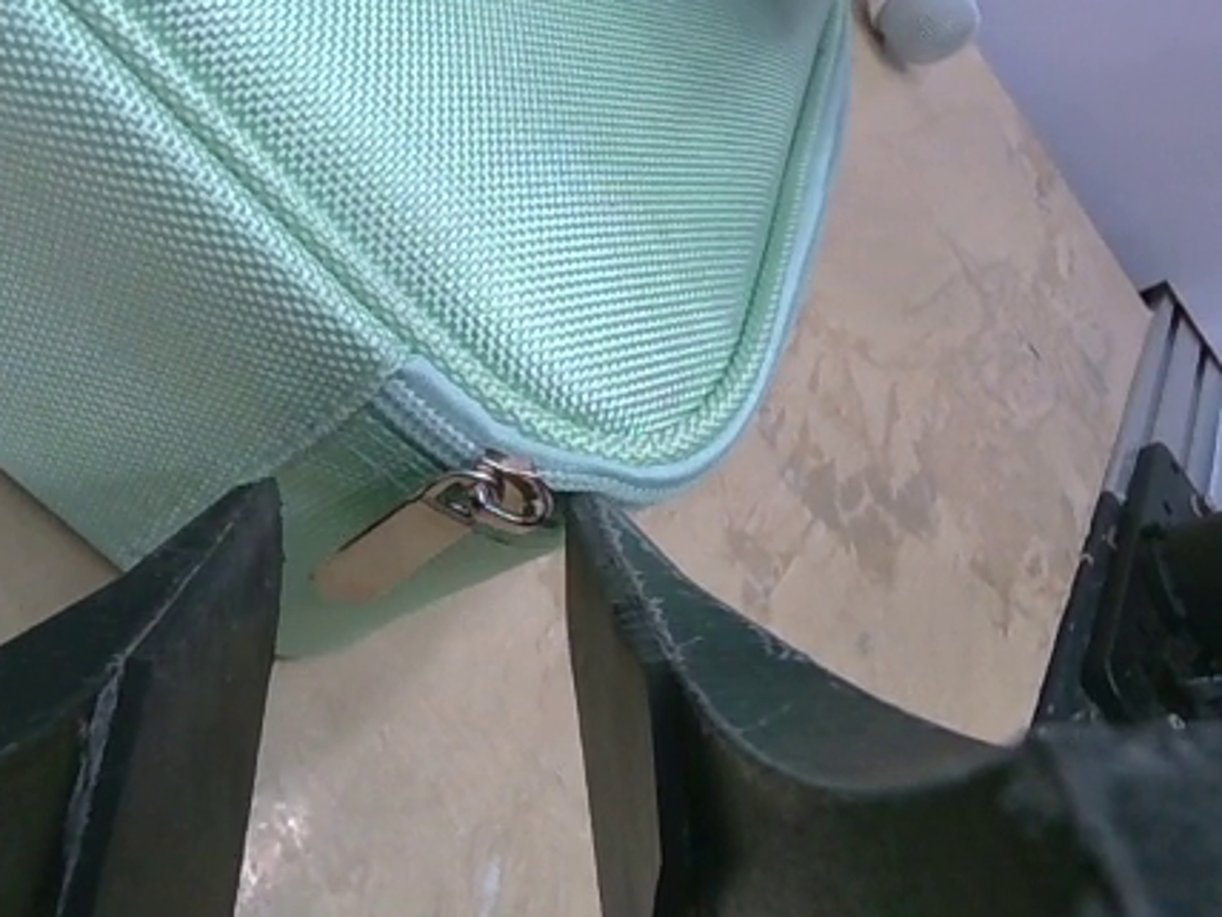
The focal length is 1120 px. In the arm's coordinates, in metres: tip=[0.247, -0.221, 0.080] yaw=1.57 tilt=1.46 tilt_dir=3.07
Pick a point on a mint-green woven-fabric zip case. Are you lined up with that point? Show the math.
Mint-green woven-fabric zip case: at (249, 58)
Where the gripper would land if it went straight down: (419, 521)
Offset right in the image ~ -0.042 m
Offset up in the image ~ 0.041 m
Image right, in the arm's axes = (cos(yaw), sin(yaw)) = (cos(1.57), sin(1.57)) = (0.001, 1.000)
Image up, in the arm's axes = (-sin(yaw), cos(yaw)) = (-1.000, 0.001)
Move = offset right * image right + offset up * image up = -0.042 * (0.001, 1.000) + 0.041 * (-1.000, 0.001) = (-0.041, -0.042) m
New position = tip + move = (0.247, -0.221) + (-0.041, -0.042) = (0.206, -0.263) m
Length of the move = sqrt((-0.041)**2 + (-0.042)**2) = 0.059 m
Lined up (within 0.02 m)? 0.059 >= 0.02, so no
